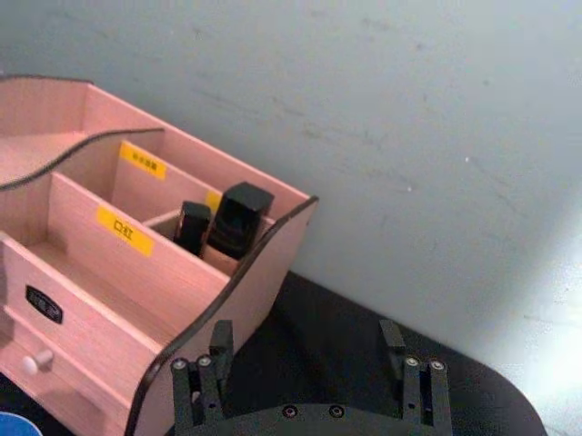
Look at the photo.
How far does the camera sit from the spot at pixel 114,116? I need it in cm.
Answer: roughly 36.5 cm
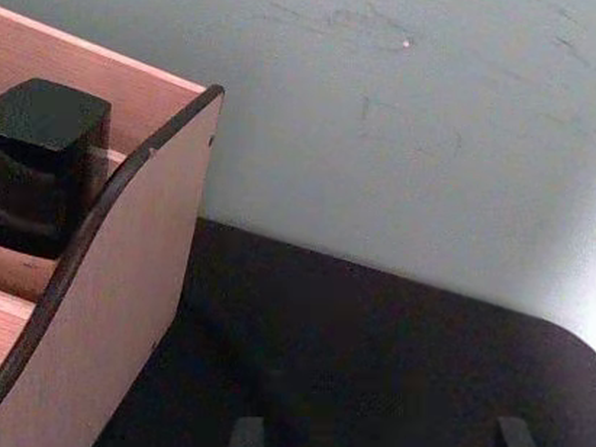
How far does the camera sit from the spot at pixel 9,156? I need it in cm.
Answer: roughly 16.5 cm
